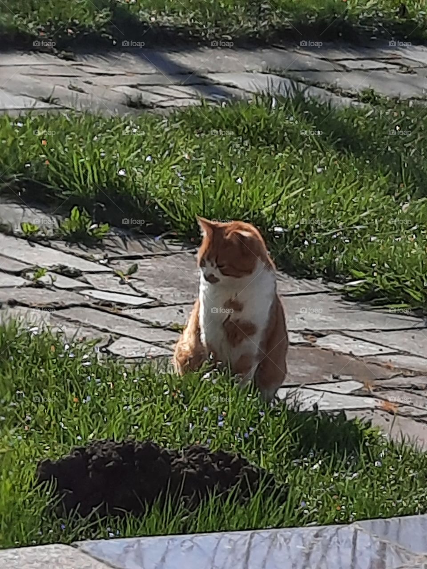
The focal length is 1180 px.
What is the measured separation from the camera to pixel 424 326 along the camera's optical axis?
17.5 feet

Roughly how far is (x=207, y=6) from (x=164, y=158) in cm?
329

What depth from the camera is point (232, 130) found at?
7.08m

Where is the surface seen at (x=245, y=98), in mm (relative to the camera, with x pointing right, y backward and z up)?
(211, -7727, 1220)

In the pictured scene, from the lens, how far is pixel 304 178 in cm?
650

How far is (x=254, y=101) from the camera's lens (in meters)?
7.38

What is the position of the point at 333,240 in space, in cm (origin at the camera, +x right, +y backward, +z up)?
(60, -593, 22)

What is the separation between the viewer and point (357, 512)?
3.37 m

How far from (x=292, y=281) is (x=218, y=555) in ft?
9.88

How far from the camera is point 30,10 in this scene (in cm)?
870

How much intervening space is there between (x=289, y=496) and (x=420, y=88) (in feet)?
19.9

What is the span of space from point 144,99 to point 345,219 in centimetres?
211

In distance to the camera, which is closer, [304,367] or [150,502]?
[150,502]

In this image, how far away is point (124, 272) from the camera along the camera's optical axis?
217 inches

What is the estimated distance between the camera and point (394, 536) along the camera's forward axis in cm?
295

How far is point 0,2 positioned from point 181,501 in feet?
21.1

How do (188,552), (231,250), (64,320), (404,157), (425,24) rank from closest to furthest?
(188,552)
(231,250)
(64,320)
(404,157)
(425,24)

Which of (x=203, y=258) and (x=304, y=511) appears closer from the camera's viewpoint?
(x=304, y=511)

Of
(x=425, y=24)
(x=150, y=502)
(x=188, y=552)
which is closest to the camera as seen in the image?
(x=188, y=552)

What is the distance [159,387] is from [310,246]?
2.08 metres

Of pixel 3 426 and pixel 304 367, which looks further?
pixel 304 367

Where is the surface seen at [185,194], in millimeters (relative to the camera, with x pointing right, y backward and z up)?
(-145, -6051, 461)

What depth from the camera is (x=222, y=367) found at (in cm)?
417
